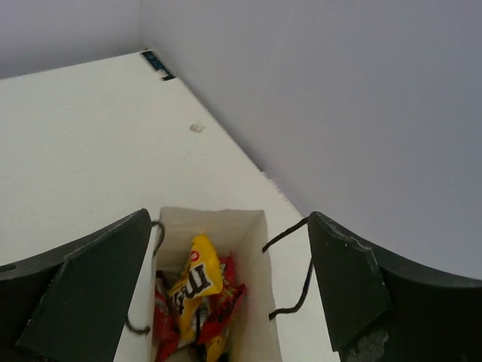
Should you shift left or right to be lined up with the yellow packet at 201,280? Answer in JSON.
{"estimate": "left"}
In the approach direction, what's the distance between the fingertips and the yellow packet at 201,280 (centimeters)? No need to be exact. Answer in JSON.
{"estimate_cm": 3}
